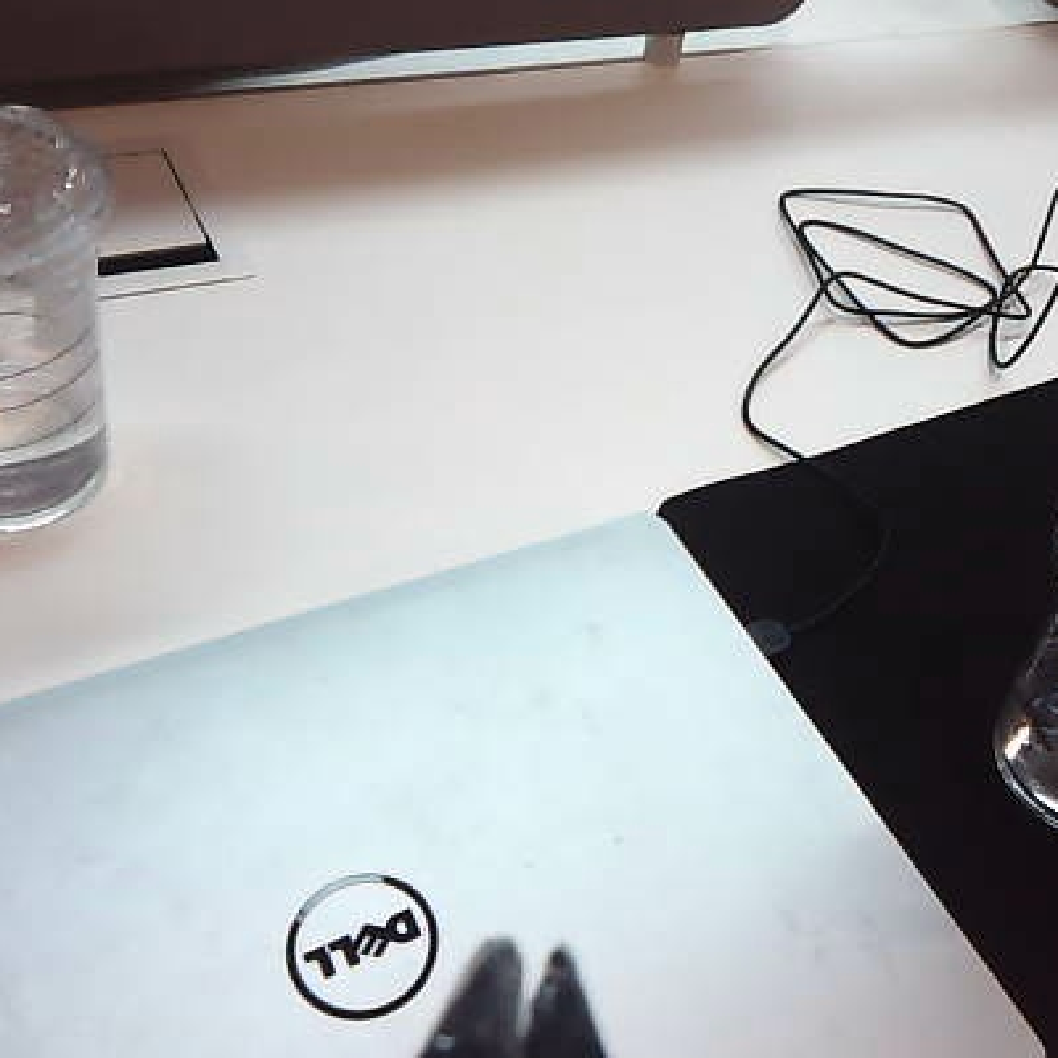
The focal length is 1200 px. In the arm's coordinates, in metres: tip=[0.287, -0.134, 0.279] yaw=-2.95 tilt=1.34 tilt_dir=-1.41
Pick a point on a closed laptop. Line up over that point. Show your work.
Closed laptop: pixel (308, 882)
Going straight down, the gripper lands: below the image
Error right in the image ≈ -0.057 m
Error up in the image ≈ 0.135 m
Image right, in the arm's axes = (cos(yaw), sin(yaw)) = (cos(-2.95), sin(-2.95)) = (-0.982, -0.190)
Image up, in the arm's axes = (-sin(yaw), cos(yaw)) = (0.190, -0.982)
Move = error right × image right + error up × image up = -0.057 × (-0.982, -0.190) + 0.135 × (0.190, -0.982) = (0.082, -0.122) m
New position = tip + move = (0.287, -0.134) + (0.082, -0.122) = (0.369, -0.256) m
Length of the move = √(0.082² + (-0.122)²) = 0.147 m
Lined up before the move (within 0.02 m)? 0.147 ≥ 0.02, so no
